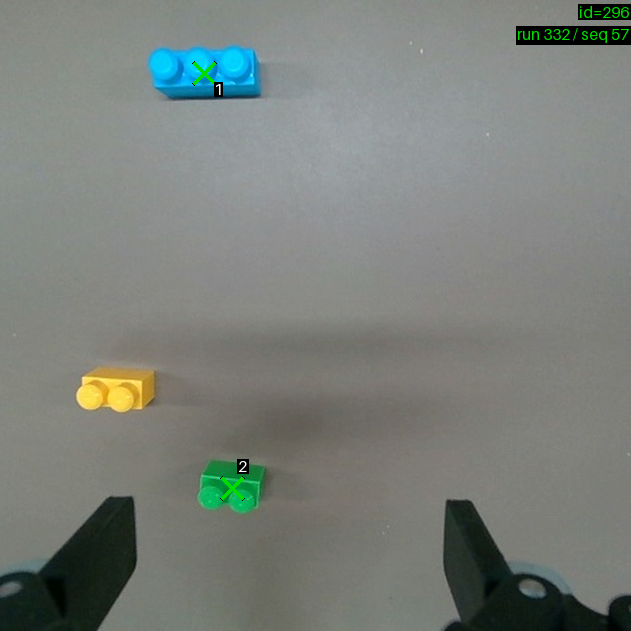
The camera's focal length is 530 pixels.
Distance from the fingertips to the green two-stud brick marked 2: 40.7 cm.
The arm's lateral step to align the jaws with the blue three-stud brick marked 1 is 10.0 cm to the left.
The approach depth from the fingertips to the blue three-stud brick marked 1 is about 33.0 cm.
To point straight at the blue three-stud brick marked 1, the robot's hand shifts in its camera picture up.
